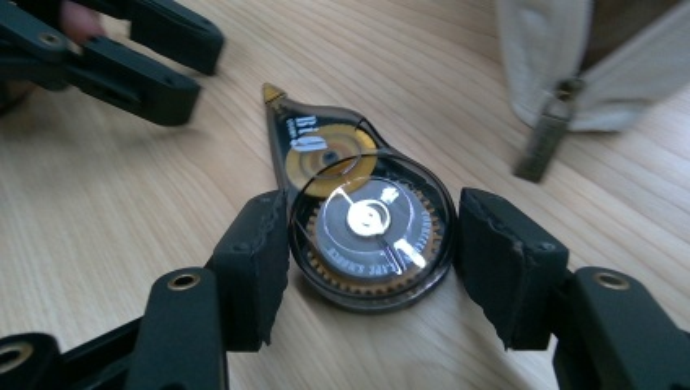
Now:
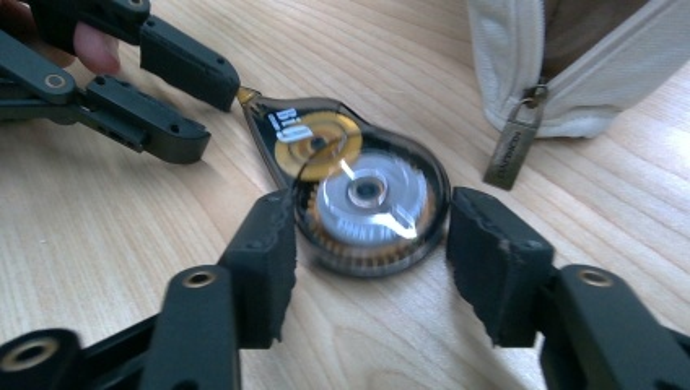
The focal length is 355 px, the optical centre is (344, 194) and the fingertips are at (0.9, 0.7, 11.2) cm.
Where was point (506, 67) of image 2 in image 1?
[543, 59]
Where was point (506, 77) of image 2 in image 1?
[541, 69]
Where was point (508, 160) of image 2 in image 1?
[540, 153]
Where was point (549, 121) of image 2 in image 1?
[582, 114]
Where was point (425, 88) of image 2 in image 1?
[450, 81]
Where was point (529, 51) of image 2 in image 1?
[569, 43]
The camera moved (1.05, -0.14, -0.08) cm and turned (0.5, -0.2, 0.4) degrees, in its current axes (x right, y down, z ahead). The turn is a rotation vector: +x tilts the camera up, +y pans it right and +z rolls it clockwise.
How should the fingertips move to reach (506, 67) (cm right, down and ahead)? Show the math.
Same point in image 1: (543, 59)
Lens distortion: small
Without the rotation = (543, 59) rotated by (-0.5, 0.2, -0.4) degrees = (543, 61)
Shift in x = 543 - 506 = 37 px
Pixels from centre = 543 - 344 = 199 px
Depth = (focal length * move right - pixels from centre * move ahead) / shift = (355 * 1.05 - 199 * (-0.08)) / 37 = (372.75 - (-15.92)) / 37 = 388.67 / 37 = 10.5 cm
Right of the camera = (x - centre x) * depth / focal length = (506 - 344) * 10.5 / 355 = 4.8 cm
Down from the camera = (y - centre y) * depth / focal length = (67 - 194) * 10.5 / 355 = -3.8 cm
Offset = (right, down, depth) - fingertips = (4.8, -3.8, 10.5) - (0.9, 0.7, 11.2) = (3.9, -4.5, -0.7) cm
Between the fingers? no
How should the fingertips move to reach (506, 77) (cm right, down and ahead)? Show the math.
Same point in image 1: (541, 69)
Lens distortion: small
Without the rotation = (541, 69) rotated by (-0.5, 0.2, -0.4) degrees = (541, 71)
Shift in x = 541 - 506 = 35 px
Pixels from centre = 541 - 344 = 197 px
Depth = (focal length * move right - pixels from centre * move ahead) / shift = (355 * 1.05 - 197 * (-0.08)) / 35 = (372.75 - (-15.76)) / 35 = 388.51 / 35 = 11.1 cm
Right of the camera = (x - centre x) * depth / focal length = (506 - 344) * 11.1 / 355 = 5.1 cm
Down from the camera = (y - centre y) * depth / focal length = (77 - 194) * 11.1 / 355 = -3.7 cm
Offset = (right, down, depth) - fingertips = (5.1, -3.7, 11.1) - (0.9, 0.7, 11.2) = (4.2, -4.4, -0.1) cm
Between the fingers? no
